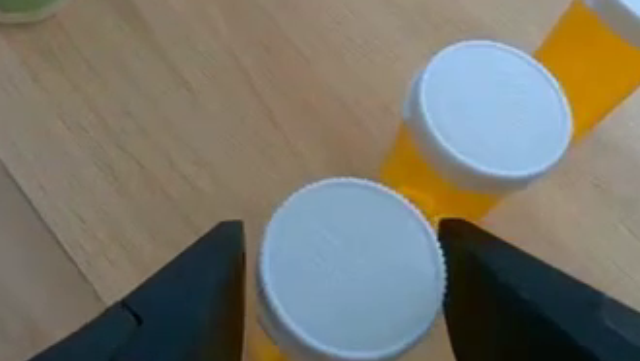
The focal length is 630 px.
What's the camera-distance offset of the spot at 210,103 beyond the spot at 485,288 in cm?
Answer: 7.7
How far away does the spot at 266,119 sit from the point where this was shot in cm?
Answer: 16.5
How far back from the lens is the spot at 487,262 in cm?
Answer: 8.8
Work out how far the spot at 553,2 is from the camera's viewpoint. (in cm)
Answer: 20.0
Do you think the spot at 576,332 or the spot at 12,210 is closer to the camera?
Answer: spot at 576,332
